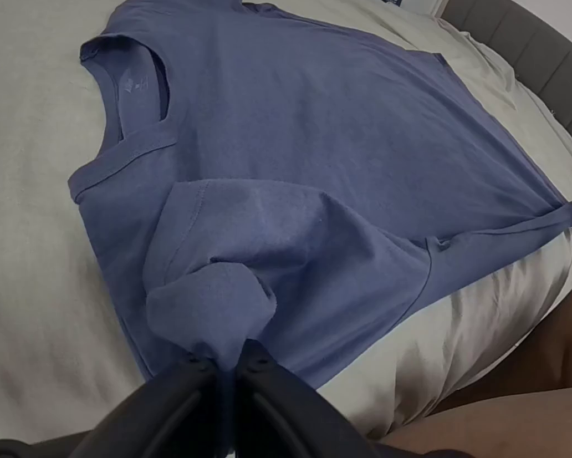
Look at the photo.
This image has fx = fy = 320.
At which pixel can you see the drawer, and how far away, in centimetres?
I can't see the drawer here.
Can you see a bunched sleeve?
Yes
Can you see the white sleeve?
No
